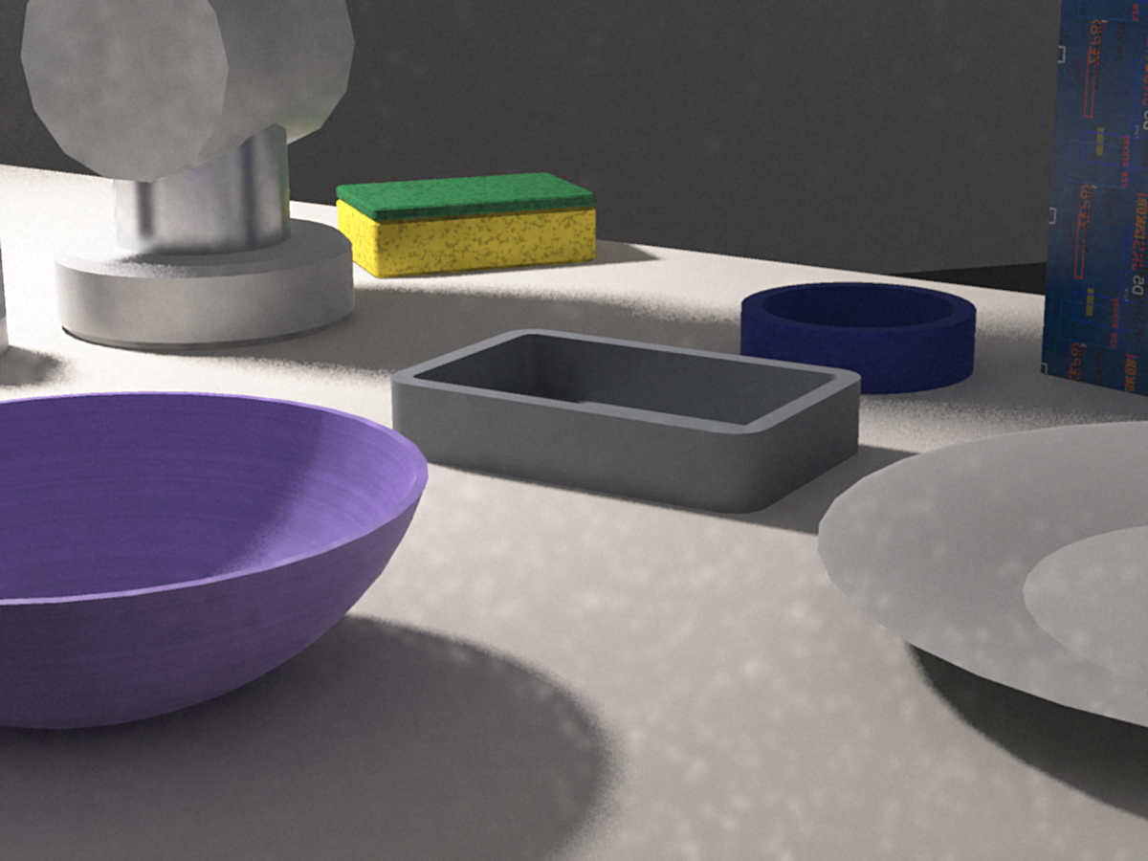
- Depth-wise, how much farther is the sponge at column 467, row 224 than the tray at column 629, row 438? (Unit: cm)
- 34.2 cm
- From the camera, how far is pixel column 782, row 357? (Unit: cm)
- 80.2 cm
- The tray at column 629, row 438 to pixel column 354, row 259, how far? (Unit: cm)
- 39.8 cm
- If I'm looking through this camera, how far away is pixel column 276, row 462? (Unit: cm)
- 59.3 cm
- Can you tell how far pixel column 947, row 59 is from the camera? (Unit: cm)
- 398.5 cm
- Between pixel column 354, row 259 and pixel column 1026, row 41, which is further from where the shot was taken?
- pixel column 1026, row 41
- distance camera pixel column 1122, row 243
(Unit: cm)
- 78.1 cm
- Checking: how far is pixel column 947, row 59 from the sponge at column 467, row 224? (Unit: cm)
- 312.9 cm
